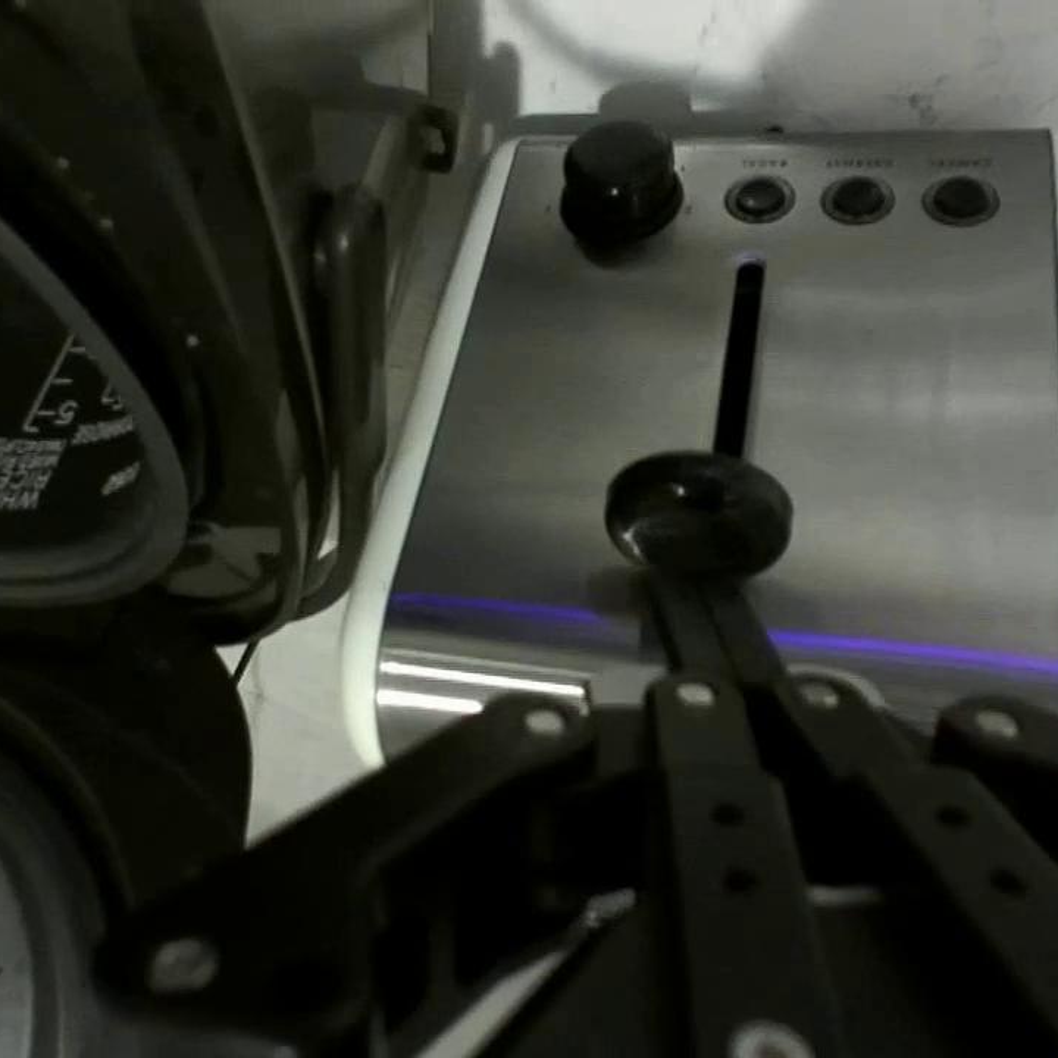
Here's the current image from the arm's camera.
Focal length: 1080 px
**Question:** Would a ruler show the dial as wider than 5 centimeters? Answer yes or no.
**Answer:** No

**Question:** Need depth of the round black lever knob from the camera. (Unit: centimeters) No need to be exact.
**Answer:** 19 centimeters

